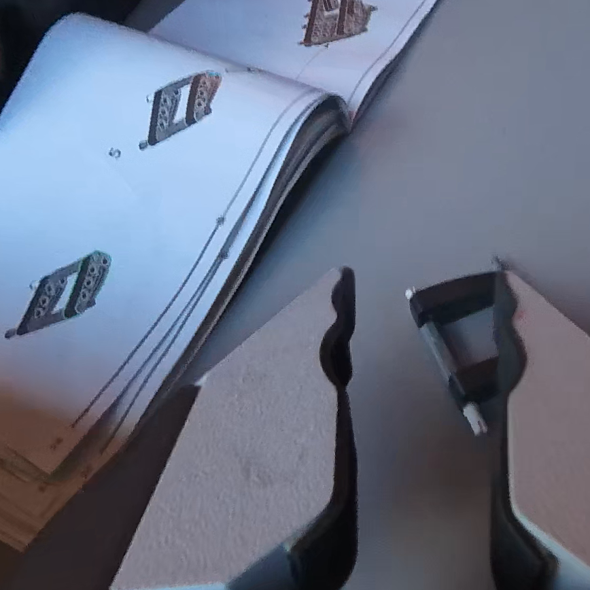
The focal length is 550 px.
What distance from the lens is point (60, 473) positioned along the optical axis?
191 millimetres

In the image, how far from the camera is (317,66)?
27.0 cm

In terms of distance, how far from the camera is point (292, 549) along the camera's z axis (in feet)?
0.222

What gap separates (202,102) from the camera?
0.233 metres

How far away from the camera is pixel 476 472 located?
157 mm

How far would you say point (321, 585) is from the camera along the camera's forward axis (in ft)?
0.238

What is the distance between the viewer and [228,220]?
212 mm

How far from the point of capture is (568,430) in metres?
0.075

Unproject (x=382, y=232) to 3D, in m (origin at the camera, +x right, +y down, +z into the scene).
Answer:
(0.037, -0.024, 0.216)

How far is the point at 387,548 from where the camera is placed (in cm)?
15.3
